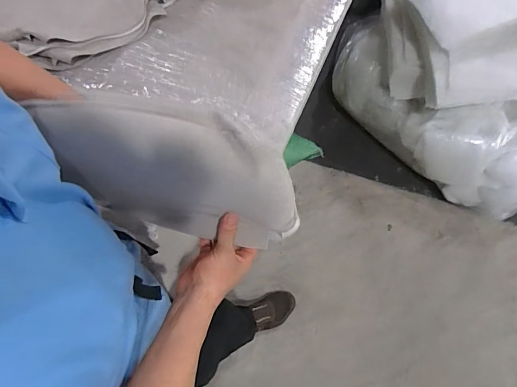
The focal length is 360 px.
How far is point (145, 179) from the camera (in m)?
0.438
